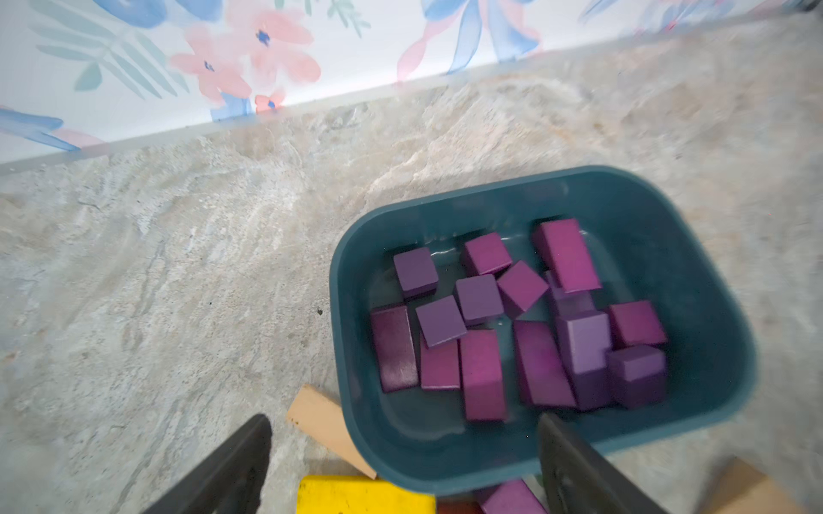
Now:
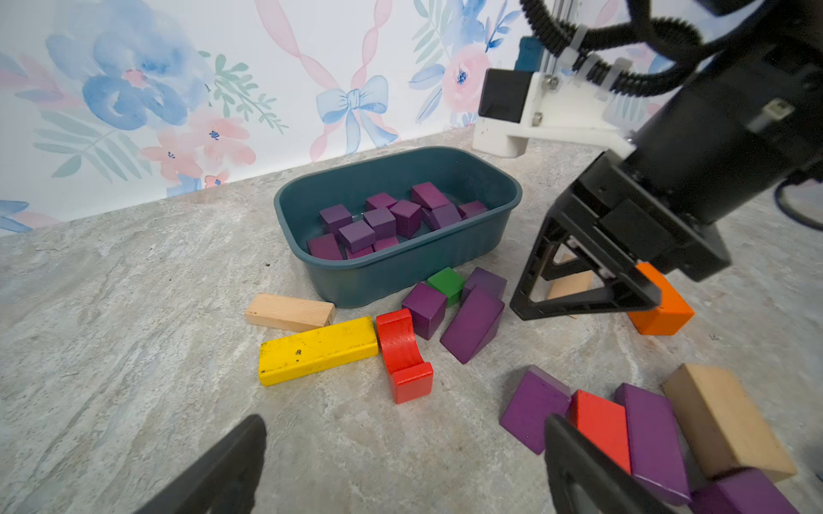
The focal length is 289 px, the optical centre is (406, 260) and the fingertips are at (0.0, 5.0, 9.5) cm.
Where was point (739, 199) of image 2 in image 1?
out of view
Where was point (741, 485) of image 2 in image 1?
out of view
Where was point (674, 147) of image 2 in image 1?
out of view
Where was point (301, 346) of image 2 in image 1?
[344, 507]
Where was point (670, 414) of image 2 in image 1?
out of view
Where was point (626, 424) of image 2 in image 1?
out of view
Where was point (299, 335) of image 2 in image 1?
[343, 485]
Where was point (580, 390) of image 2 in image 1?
out of view
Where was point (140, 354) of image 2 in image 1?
[180, 421]
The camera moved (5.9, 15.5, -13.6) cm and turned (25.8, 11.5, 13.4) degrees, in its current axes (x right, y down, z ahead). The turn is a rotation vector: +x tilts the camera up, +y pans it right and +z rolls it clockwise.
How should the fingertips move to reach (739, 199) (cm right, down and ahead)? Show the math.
In image 1: out of view, so can't triangulate
Depth by eye ~ 12.6 cm
Right of the camera ~ 14.6 cm
Down from the camera ~ -2.5 cm
From the fingertips = (right, down, depth) - fingertips = (14.6, -2.5, 12.6) - (0.0, 5.0, 9.5) = (14.6, -7.5, 3.1) cm
If I closed now, would that point be between the fingertips? no
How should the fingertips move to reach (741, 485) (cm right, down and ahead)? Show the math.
In image 1: out of view, so can't triangulate
Depth by eye ~ 15.1 cm
Right of the camera ~ 17.7 cm
Down from the camera ~ 11.0 cm
From the fingertips = (right, down, depth) - fingertips = (17.7, 11.0, 15.1) - (0.0, 5.0, 9.5) = (17.7, 6.0, 5.6) cm
If I closed now, would that point be between the fingertips? no
